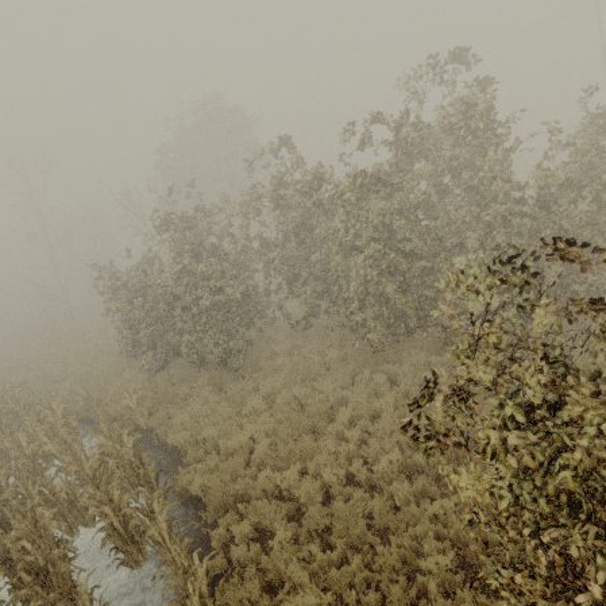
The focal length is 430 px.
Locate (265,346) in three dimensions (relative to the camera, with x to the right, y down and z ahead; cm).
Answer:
(-143, 152, 1561)

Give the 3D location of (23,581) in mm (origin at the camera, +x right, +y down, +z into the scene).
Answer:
(-5013, 4945, 7612)

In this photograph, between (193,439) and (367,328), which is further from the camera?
(367,328)

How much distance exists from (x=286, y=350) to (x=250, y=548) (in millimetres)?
8359

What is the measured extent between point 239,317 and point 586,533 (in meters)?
11.9

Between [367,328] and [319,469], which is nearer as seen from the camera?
[319,469]

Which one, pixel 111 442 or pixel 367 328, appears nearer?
pixel 111 442

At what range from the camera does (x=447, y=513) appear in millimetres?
7168

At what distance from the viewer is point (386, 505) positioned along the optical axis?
25.8ft

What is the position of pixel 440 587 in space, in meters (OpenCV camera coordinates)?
(1.77, 3.74, 6.16)

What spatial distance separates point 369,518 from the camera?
7850mm

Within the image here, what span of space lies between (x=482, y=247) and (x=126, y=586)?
11.1 m

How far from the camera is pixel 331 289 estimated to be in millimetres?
14811

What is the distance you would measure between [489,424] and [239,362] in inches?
454

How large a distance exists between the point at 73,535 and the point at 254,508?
15.2 ft

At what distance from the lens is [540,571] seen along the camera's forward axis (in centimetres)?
392

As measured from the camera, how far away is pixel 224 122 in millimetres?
32629

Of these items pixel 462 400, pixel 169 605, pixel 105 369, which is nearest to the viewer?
pixel 462 400

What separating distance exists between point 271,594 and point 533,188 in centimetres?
1038

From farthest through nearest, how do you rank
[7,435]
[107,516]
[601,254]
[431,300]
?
[7,435] > [431,300] > [107,516] > [601,254]

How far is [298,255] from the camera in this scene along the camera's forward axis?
49.8ft

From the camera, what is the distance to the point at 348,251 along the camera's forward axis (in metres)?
13.5
